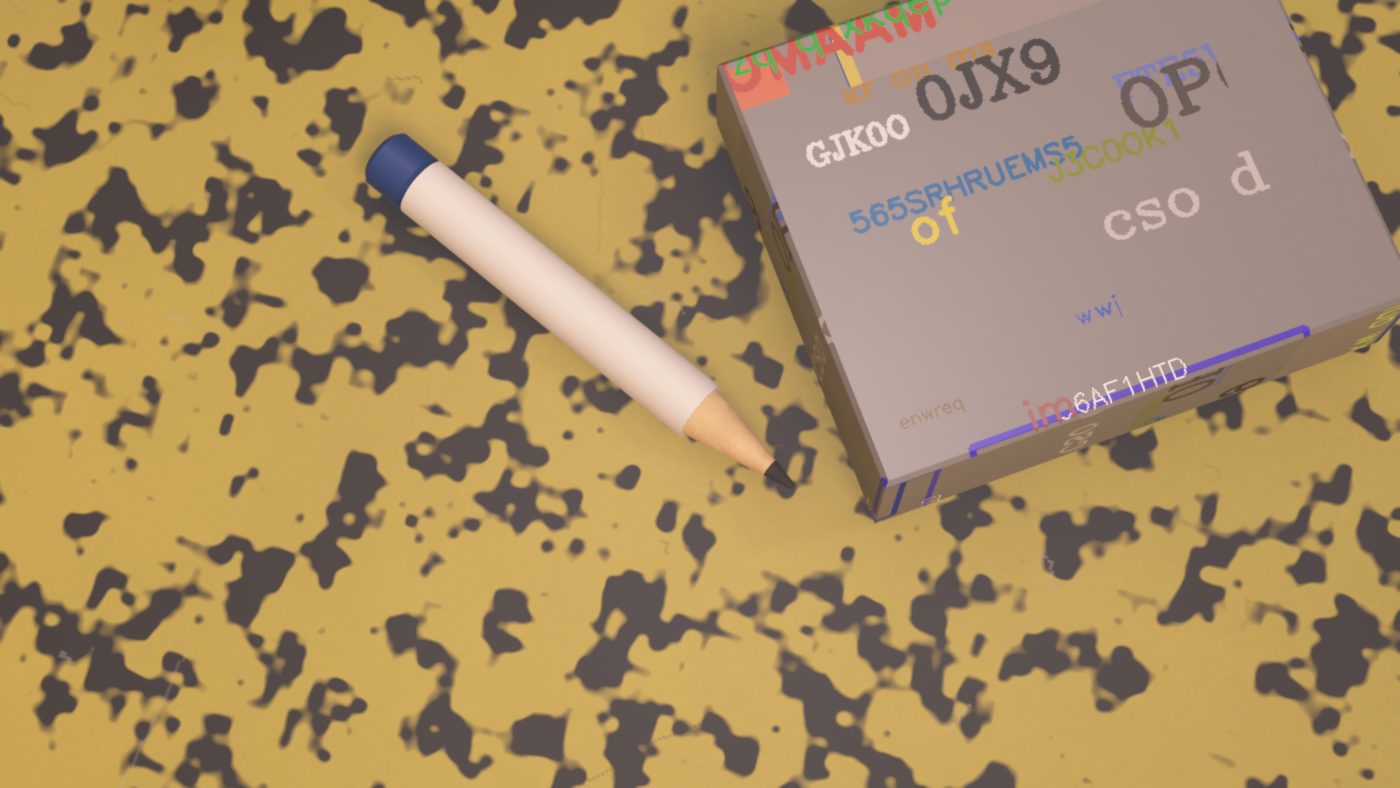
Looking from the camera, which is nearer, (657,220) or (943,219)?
(943,219)

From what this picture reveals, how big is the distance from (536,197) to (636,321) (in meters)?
0.031

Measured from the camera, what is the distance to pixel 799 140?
0.385 m

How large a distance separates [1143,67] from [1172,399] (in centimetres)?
5.3

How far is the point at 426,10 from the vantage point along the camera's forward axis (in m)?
0.419

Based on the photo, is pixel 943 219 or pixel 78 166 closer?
pixel 943 219

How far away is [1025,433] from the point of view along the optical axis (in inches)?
14.65

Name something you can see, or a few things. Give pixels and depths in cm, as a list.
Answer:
- pen (564, 301): 39.4 cm

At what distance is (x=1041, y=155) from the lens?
38.4 cm

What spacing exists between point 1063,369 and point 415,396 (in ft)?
0.346

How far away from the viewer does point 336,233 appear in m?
0.409

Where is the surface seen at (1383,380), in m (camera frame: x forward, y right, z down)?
(0.401, 0.112, -0.002)

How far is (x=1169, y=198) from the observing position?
1.254ft

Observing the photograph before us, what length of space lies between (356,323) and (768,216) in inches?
2.79

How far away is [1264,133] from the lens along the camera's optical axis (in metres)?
0.385

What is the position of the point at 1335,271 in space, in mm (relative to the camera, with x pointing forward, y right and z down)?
(379, 98, -19)

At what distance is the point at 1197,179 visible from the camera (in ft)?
1.256
